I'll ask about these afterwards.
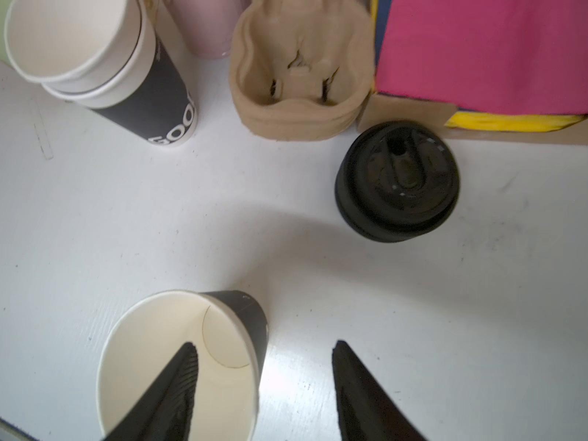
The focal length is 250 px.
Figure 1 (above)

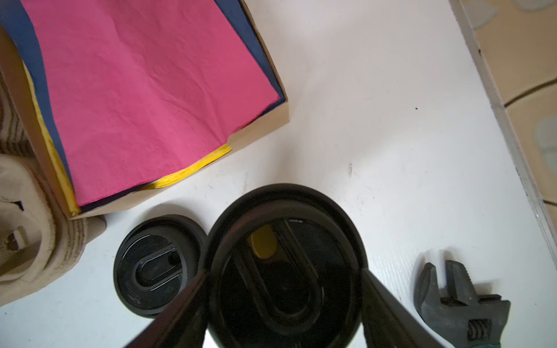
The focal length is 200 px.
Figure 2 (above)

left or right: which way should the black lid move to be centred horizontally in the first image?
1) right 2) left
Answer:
2)
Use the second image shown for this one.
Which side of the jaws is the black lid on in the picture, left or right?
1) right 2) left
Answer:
2)
